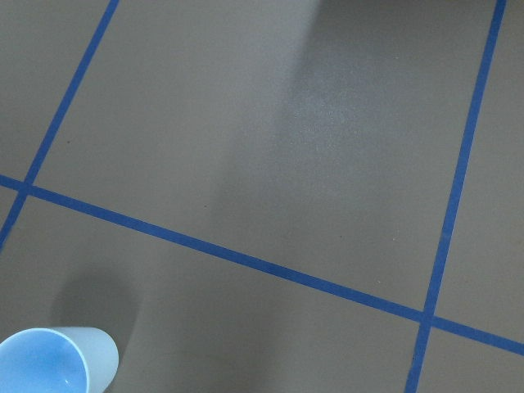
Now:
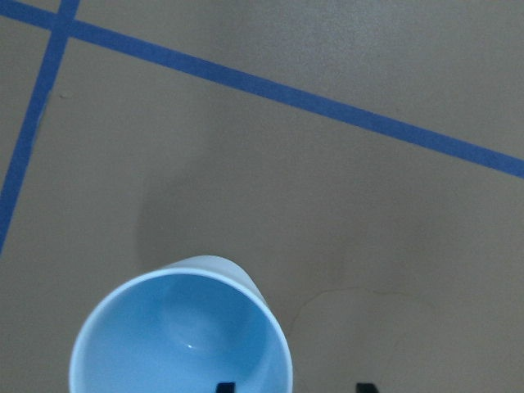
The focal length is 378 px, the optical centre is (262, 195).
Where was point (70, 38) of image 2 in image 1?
[28, 196]
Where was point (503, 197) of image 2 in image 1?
[280, 294]
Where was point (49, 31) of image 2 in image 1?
[16, 191]
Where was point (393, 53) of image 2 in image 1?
[213, 205]
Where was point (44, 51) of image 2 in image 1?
[13, 202]
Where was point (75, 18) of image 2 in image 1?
[33, 184]
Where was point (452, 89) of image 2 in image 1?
[248, 226]
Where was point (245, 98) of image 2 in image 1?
[124, 231]
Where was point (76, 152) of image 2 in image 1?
[22, 261]
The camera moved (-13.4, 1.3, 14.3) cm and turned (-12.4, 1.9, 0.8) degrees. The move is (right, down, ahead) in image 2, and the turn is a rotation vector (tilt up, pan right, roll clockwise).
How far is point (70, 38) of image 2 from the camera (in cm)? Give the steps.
Same point in image 1: (28, 196)
Lens distortion: small
With the camera's turn undone = (28, 196) rotated by (12.4, -1.9, -0.8) degrees = (4, 116)
Shift in y = 116 − 38 = 78 px
Pixels from centre = 116 − 195 = -79 px
Depth = (focal length × move down − pixels from centre × move ahead) ÷ shift = (378 × 1.3 − (-79) × 14.3) ÷ 78 = (491.4 − (-1129.7)) ÷ 78 = 1621.1 ÷ 78 = 20.8 cm
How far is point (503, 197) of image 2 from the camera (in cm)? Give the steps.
Same point in image 1: (280, 294)
Lens distortion: small
With the camera's turn undone = (280, 294) rotated by (12.4, -1.9, -0.8) degrees = (268, 210)
Shift in x = 268 − 503 = -235 px
Pixels from centre = 268 − 262 = 6 px
Depth = (focal length × move right − pixels from centre × move ahead) ÷ shift = (378 × (-13.4) − 6 × 14.3) ÷ (-235) = (-5065.2 − 85.8) ÷ (-235) = -5151 ÷ (-235) = 21.9 cm
